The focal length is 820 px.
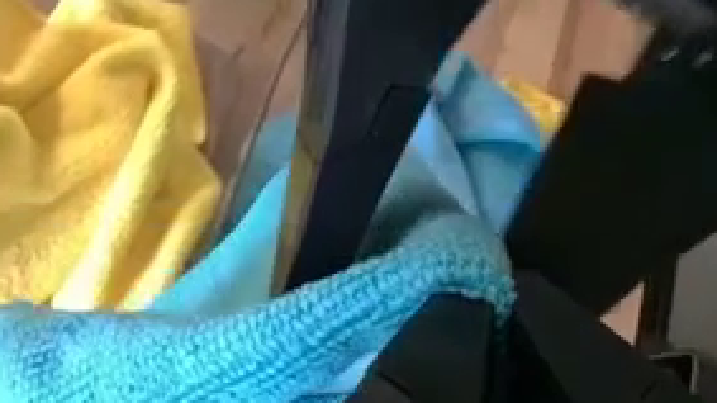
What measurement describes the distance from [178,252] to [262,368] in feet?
0.76

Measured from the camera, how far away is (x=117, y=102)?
1.114 ft

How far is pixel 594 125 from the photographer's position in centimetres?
15.0

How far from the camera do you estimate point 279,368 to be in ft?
0.36

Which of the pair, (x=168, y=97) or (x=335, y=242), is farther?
(x=168, y=97)

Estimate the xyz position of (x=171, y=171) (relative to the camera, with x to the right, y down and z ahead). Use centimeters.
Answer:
(-7.6, -1.3, 34.4)

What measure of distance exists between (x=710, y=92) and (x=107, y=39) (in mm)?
281

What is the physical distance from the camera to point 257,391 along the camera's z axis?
11.3 centimetres

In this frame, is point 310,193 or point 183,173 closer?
point 310,193

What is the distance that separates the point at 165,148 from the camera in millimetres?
341

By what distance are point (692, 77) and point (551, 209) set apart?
1.33 inches

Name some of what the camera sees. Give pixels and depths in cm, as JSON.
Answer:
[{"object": "yellow towel", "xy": [11, 140], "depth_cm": 32.0}]

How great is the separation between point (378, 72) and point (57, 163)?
0.813 ft

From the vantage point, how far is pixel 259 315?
0.11 metres

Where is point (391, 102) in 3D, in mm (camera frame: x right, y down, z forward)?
(5, -14, 119)

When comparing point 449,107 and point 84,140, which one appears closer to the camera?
point 84,140

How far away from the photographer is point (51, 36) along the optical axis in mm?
346

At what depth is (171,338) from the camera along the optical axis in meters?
0.12
